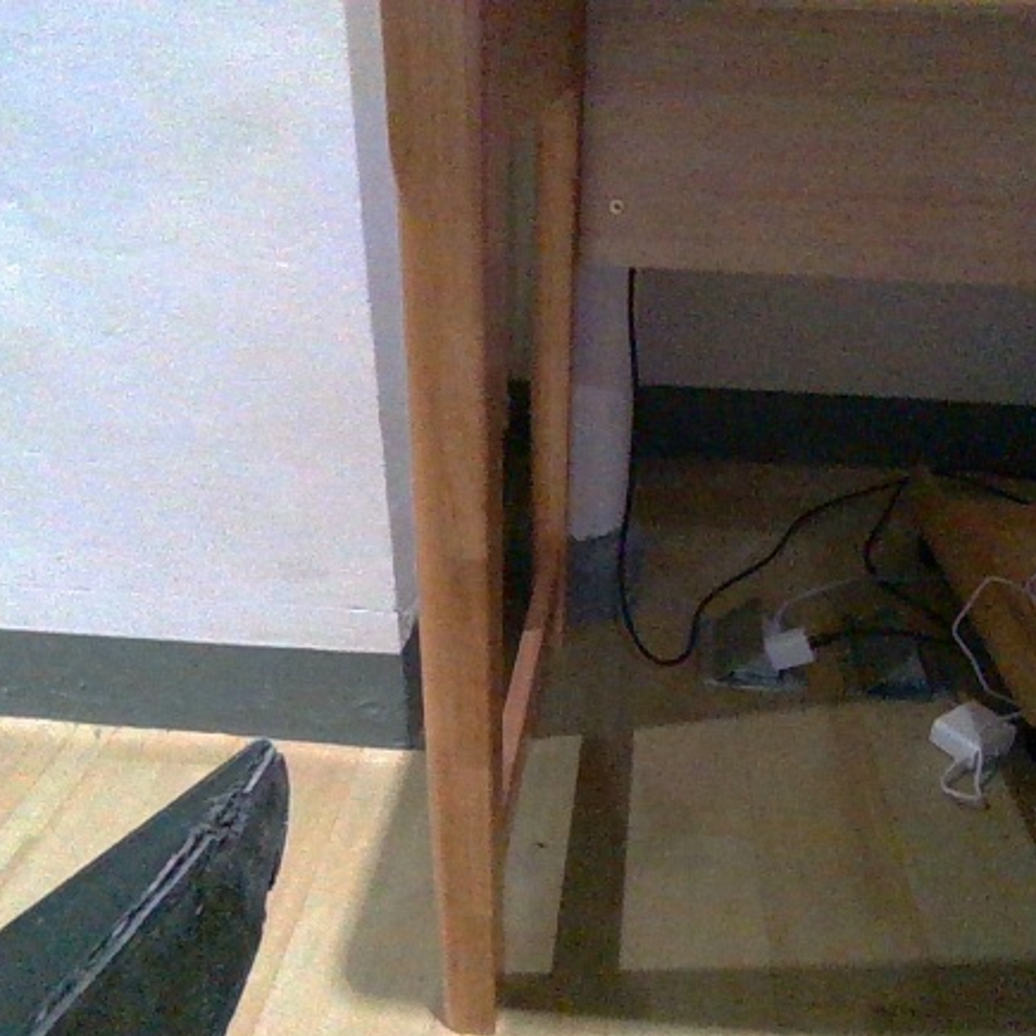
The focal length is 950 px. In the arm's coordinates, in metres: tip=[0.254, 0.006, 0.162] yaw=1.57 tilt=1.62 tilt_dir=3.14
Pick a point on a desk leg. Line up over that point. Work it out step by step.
Desk leg: at (441, 527)
Going straight down, the gripper lands: below the image
Offset right in the image ≈ -0.065 m
Offset up in the image ≈ 0.322 m
Image right, in the arm's axes = (cos(yaw), sin(yaw)) = (cos(1.57), sin(1.57)) = (0.001, 1.000)
Image up, in the arm's axes = (-sin(yaw), cos(yaw)) = (-1.000, 0.001)
Move = offset right · image right + offset up · image up = -0.065 · (0.001, 1.000) + 0.322 · (-1.000, 0.001) = (-0.322, -0.065) m
Target = tip + move = (0.254, 0.006) + (-0.322, -0.065) = (-0.068, -0.059) m
Length of the move = √((-0.322)² + (-0.065)²) = 0.328 m
Lined up to begin with (within 0.02 m)? 0.328 ≥ 0.02, so no
